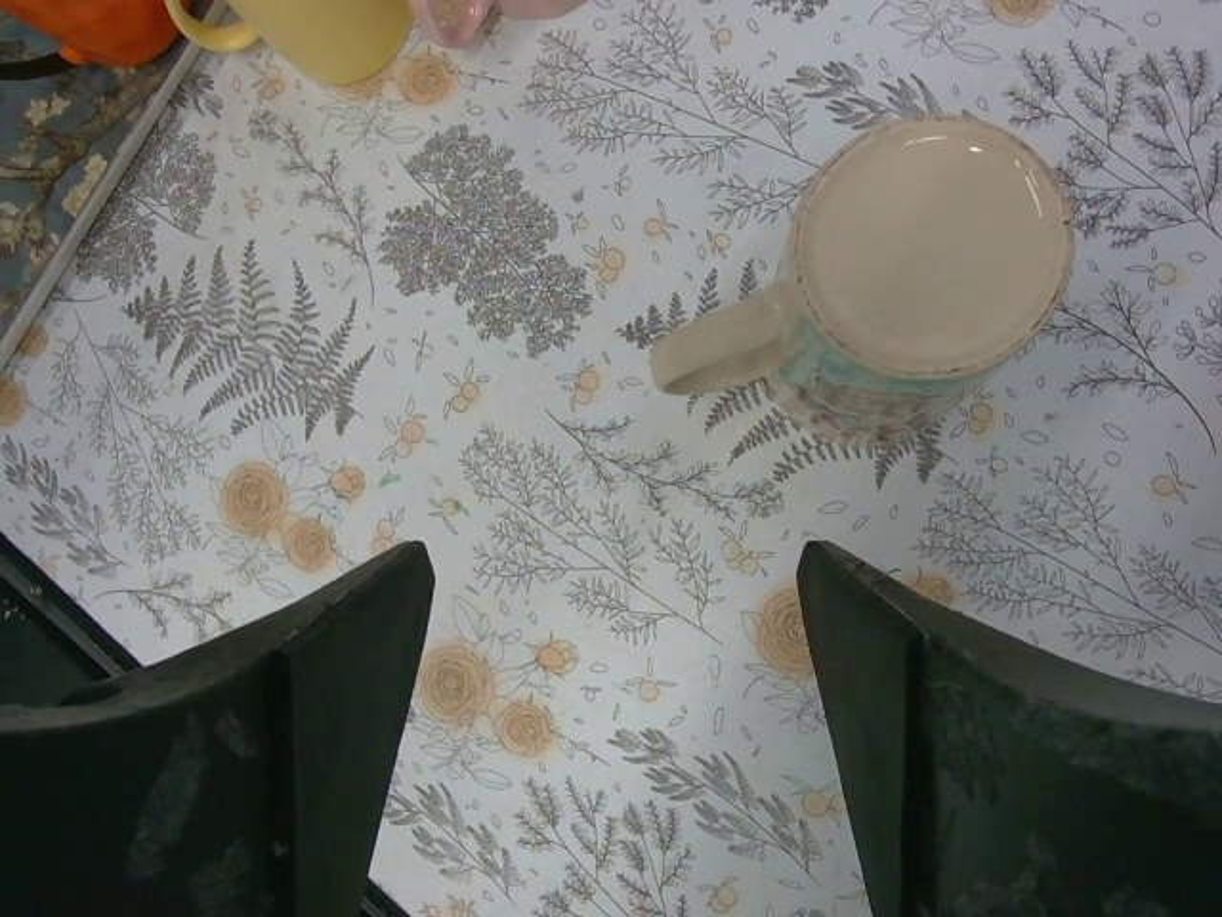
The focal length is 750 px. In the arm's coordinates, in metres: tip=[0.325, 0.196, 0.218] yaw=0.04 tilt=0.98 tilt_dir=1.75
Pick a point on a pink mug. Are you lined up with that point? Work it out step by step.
Pink mug: pixel (455, 33)
Spot straight below the gripper: (704, 549)
Error right in the image ~ -0.112 m
Error up in the image ~ 0.249 m
Image right, in the arm's axes = (cos(yaw), sin(yaw)) = (cos(0.04), sin(0.04)) = (0.999, 0.040)
Image up, in the arm's axes = (-sin(yaw), cos(yaw)) = (-0.040, 0.999)
Move = error right * image right + error up * image up = -0.112 * (0.999, 0.040) + 0.249 * (-0.040, 0.999) = (-0.122, 0.244) m
Target = tip + move = (0.325, 0.196) + (-0.122, 0.244) = (0.203, 0.440) m
Distance to move = sqrt((-0.122)**2 + 0.244**2) = 0.273 m
Lined up (within 0.02 m)? 0.273 >= 0.02, so no
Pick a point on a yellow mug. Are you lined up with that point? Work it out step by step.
Yellow mug: pixel (337, 42)
Spot straight below the gripper: (704, 549)
Error right in the image ~ -0.170 m
Error up in the image ~ 0.247 m
Image right, in the arm's axes = (cos(yaw), sin(yaw)) = (cos(0.04), sin(0.04)) = (0.999, 0.040)
Image up, in the arm's axes = (-sin(yaw), cos(yaw)) = (-0.040, 0.999)
Move = error right * image right + error up * image up = -0.170 * (0.999, 0.040) + 0.247 * (-0.040, 0.999) = (-0.180, 0.240) m
Target = tip + move = (0.325, 0.196) + (-0.180, 0.240) = (0.145, 0.436) m
Distance to move = sqrt((-0.180)**2 + 0.240**2) = 0.300 m
Lined up (within 0.02 m)? 0.300 >= 0.02, so no
